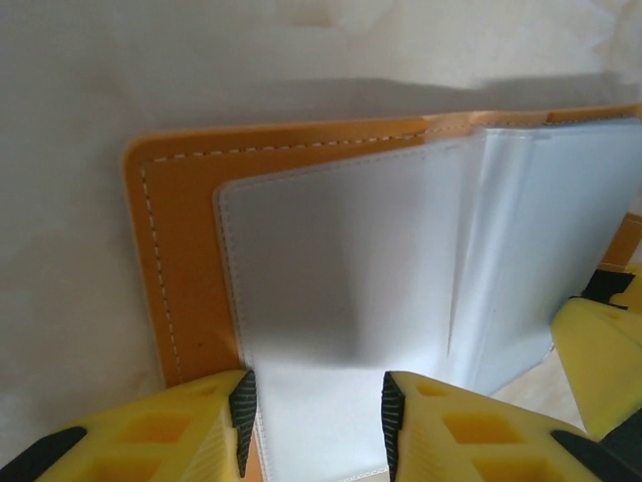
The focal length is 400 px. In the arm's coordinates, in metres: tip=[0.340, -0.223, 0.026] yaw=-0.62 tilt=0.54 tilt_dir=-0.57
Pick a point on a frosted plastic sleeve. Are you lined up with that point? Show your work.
Frosted plastic sleeve: pixel (341, 291)
Going straight down, the gripper lands at: (312, 382)
Offset right in the picture ≈ 0.008 m
Offset up in the picture ≈ 0.024 m
Picture right, in the arm's axes = (cos(yaw), sin(yaw)) = (cos(-0.62), sin(-0.62)) = (0.814, -0.581)
Picture up, in the arm's axes = (-sin(yaw), cos(yaw)) = (0.581, 0.814)
Move = offset right × picture right + offset up × picture up = 0.008 × (0.814, -0.581) + 0.024 × (0.581, 0.814) = (0.020, 0.015) m
New position = tip + move = (0.340, -0.223) + (0.020, 0.015) = (0.360, -0.208) m
Distance to move = √(0.020² + 0.015²) = 0.025 m
Lined up (within 0.02 m)? 0.025 ≥ 0.02, so no
